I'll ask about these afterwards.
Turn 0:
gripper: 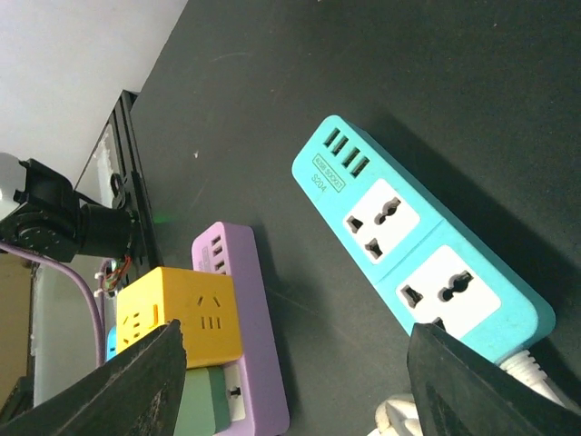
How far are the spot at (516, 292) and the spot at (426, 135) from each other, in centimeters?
11 centimeters.

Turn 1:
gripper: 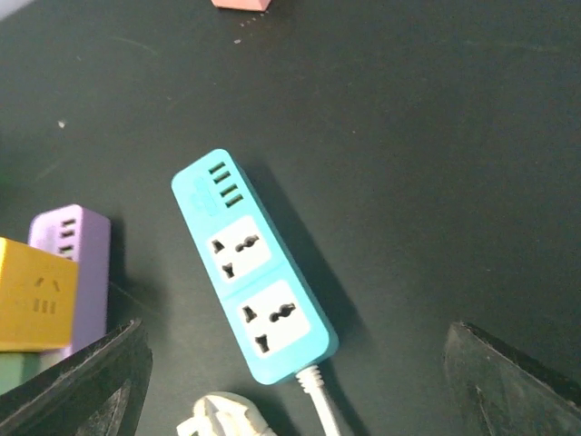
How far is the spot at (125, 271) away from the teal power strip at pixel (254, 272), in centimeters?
12 centimeters.

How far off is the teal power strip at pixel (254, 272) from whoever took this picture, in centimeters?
22 centimeters.

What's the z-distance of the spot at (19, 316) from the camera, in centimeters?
20 centimeters.

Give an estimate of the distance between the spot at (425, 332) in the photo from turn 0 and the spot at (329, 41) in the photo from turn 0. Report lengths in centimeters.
26 centimeters.

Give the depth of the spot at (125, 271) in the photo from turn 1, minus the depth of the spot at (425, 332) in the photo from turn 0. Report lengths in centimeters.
20 centimeters.

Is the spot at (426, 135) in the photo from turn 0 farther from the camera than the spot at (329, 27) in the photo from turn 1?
Nope.

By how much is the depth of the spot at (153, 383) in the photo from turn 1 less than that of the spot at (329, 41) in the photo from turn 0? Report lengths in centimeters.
4 centimeters.

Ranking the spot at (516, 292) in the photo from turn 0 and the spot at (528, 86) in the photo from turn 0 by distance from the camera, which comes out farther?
The spot at (528, 86) in the photo from turn 0.

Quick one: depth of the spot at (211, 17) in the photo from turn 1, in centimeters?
36 centimeters.

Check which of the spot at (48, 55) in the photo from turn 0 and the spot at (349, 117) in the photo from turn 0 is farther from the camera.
The spot at (48, 55) in the photo from turn 0.

